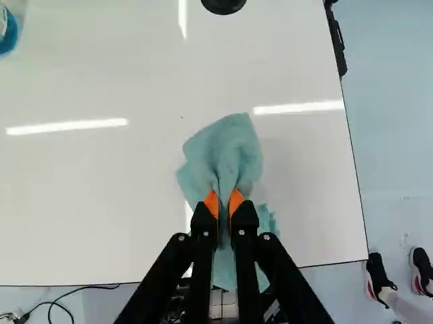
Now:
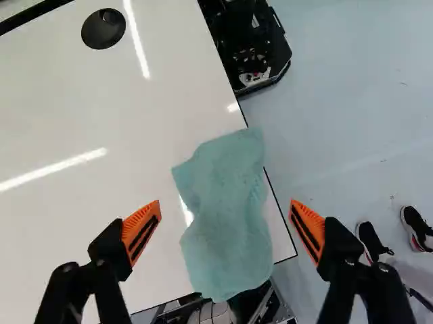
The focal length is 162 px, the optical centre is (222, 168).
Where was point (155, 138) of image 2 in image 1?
[257, 112]
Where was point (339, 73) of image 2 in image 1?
[385, 101]
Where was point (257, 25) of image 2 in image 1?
hidden
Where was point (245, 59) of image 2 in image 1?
hidden
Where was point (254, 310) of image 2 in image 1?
[267, 308]
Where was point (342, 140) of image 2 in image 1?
[373, 167]
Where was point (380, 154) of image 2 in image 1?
[406, 190]
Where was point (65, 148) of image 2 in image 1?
[165, 101]
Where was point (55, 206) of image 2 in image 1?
[143, 154]
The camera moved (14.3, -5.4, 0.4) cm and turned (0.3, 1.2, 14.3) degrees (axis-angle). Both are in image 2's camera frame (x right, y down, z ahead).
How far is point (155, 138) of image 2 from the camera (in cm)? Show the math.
Same point in image 1: (257, 112)
Lens distortion: small
Corrected for the turn = (257, 112) rotated by (-0.3, -1.2, -14.3) degrees = (239, 107)
Disparity in x = 239 - 155 = 84 px
Pixels from centre = 239 - 222 = 17 px
Depth = (focal length · move right - pixels from centre · move ahead) / disparity = (162 · 14.3 - 17 · 0.4) / 84 = (2316.6 - 6.8) / 84 = 2309.8 / 84 = 27.5 cm
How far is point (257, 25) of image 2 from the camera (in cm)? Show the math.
Same point in image 1: hidden, so can't triangulate
Estimated depth ≈ 94.7 cm
